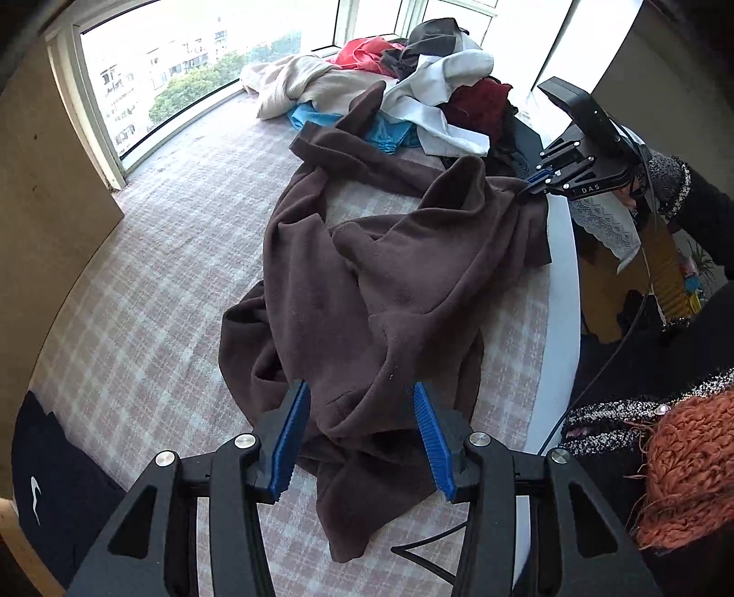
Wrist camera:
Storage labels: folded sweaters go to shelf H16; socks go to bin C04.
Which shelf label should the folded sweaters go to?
Shelf H16
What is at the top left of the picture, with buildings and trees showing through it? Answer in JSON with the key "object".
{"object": "window"}
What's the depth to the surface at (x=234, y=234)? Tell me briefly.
About 11.2 in.
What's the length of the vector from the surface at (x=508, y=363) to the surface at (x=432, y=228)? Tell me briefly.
My estimate is 6.3 in.
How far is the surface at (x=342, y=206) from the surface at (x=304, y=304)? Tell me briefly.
Looks like 6.4 in.
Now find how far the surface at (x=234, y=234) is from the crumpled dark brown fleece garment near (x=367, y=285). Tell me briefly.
They're about 6.7 in apart.
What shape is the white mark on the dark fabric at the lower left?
It is a thin, curved shape, like a swoosh.
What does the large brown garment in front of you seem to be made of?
It seems to be made of a soft, fleece-like fabric.
